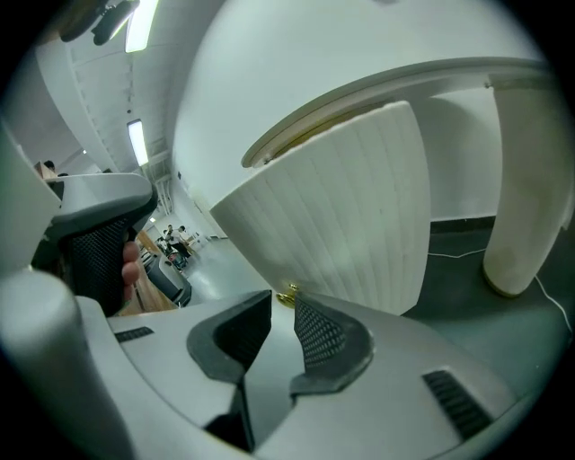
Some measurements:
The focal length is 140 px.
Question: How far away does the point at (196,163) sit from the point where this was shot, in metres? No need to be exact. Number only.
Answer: 1.75

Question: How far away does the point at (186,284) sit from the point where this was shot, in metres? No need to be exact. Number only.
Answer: 1.44

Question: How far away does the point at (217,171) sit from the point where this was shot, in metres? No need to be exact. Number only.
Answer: 1.53

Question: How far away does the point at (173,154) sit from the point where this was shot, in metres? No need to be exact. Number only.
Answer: 2.06

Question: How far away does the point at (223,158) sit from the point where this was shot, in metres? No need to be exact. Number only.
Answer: 1.32

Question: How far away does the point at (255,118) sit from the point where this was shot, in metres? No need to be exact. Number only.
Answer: 0.82

